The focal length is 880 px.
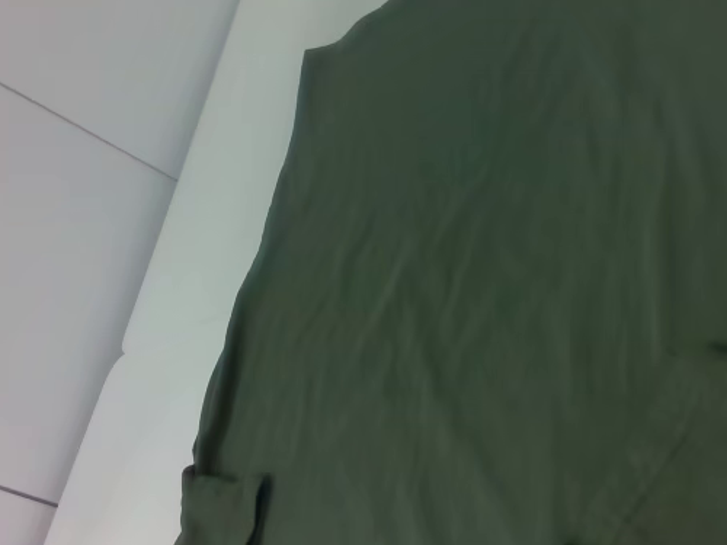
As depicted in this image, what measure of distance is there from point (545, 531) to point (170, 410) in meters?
0.442

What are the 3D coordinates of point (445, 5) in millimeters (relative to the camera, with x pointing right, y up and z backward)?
(62, 201, -661)

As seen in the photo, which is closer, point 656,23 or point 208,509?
point 656,23

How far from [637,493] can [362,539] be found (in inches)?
6.72

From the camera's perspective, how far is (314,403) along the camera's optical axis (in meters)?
0.558

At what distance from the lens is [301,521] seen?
1.686 ft

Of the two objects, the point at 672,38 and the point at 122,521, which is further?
the point at 122,521

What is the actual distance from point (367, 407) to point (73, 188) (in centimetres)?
56.5

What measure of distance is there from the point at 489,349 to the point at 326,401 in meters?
0.140

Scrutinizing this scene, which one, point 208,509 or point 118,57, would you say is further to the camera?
point 118,57

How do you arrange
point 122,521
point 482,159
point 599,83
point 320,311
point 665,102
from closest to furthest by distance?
point 665,102
point 599,83
point 482,159
point 320,311
point 122,521

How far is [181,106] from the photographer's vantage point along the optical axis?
3.439ft

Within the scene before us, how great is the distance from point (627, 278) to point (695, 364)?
6.1 cm

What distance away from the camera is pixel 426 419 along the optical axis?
46.2 cm

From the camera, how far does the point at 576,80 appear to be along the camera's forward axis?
1.603 ft

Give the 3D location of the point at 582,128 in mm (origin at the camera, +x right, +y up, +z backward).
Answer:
(116, 77, -466)

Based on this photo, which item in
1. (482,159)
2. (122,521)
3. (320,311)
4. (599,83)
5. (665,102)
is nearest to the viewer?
(665,102)

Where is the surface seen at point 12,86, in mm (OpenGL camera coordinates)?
(-364, 194, -934)

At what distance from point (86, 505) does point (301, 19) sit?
0.518 metres

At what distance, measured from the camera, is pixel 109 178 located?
3.207ft

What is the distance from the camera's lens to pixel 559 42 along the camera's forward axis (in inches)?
20.42

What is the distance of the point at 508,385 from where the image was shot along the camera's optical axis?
424mm

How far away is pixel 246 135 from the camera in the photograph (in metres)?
0.895
